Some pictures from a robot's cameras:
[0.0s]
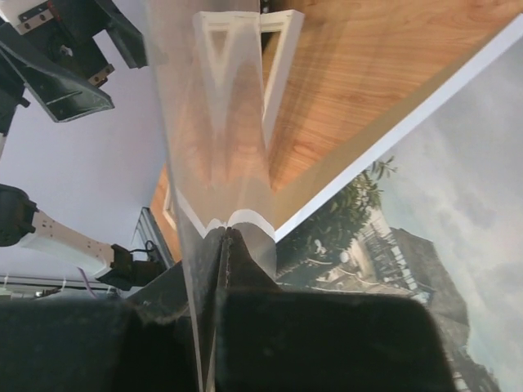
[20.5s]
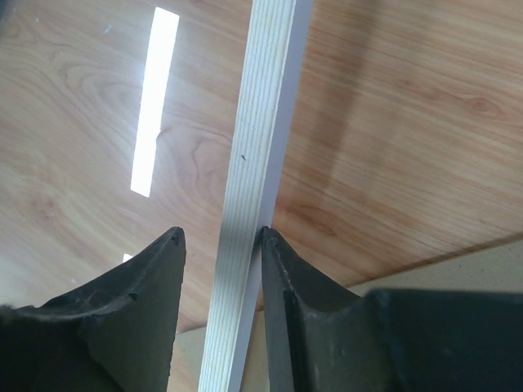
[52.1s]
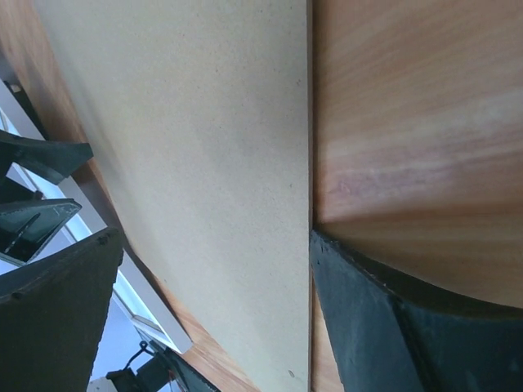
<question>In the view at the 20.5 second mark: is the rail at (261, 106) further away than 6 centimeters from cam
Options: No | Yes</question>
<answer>Yes</answer>
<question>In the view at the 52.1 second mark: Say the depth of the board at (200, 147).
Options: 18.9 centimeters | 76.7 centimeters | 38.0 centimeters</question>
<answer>18.9 centimeters</answer>
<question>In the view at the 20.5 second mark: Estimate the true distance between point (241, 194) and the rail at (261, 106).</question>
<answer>3.5 centimeters.</answer>
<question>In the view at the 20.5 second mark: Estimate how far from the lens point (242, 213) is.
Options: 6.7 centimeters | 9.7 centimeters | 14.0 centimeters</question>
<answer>14.0 centimeters</answer>
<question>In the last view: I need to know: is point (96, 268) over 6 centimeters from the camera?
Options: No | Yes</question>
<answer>Yes</answer>
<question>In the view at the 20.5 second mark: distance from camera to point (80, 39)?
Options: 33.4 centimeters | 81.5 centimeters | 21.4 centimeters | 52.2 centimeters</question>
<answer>21.4 centimeters</answer>
